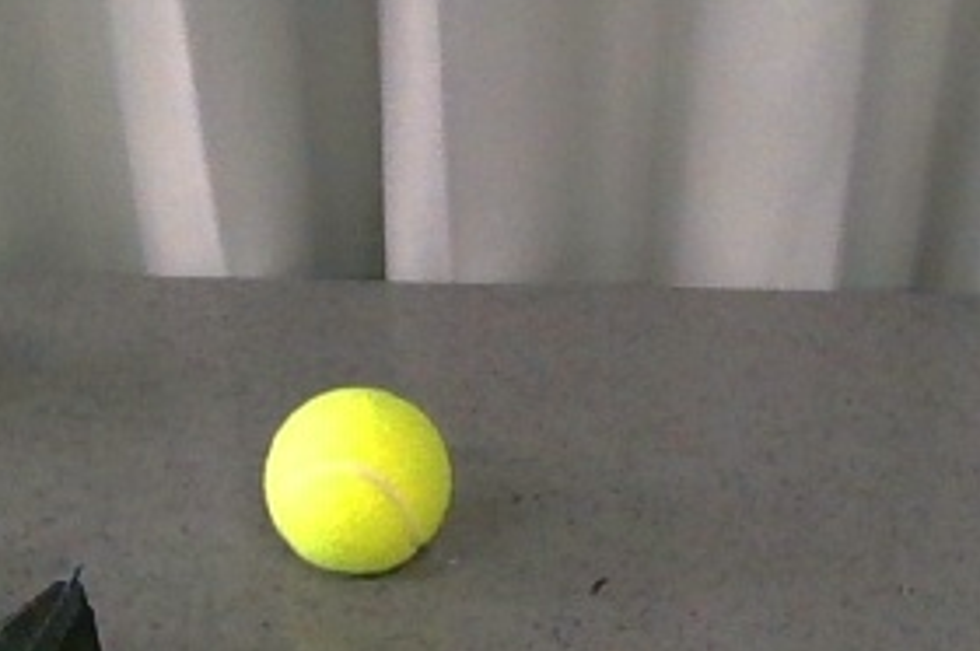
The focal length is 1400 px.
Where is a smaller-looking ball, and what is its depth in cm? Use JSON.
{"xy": [362, 477], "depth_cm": 49.0}
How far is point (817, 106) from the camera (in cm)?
67.3
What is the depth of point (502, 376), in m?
0.644
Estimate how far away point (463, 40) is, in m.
0.647
